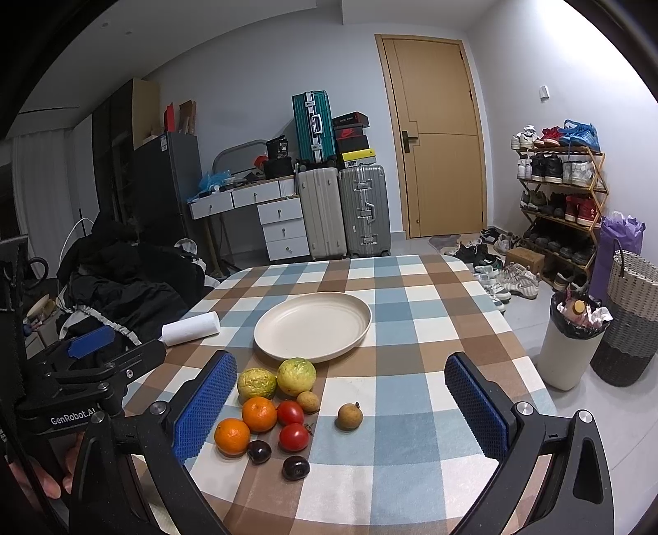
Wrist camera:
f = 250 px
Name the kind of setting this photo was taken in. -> a cluttered room in a home
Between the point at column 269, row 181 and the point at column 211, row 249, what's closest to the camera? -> the point at column 269, row 181
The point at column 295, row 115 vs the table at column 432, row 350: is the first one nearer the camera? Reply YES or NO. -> NO
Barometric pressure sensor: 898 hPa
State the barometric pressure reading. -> 898 hPa
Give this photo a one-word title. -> Tabletop
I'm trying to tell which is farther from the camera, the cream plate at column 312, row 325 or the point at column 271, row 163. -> the point at column 271, row 163
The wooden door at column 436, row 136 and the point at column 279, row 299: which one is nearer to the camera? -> the point at column 279, row 299
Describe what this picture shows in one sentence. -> A gripper with blue pads reaches over a checked tablecloth holding an empty plate and assorted small fruits, in a room with suitcases, a door and a rack of shoes.
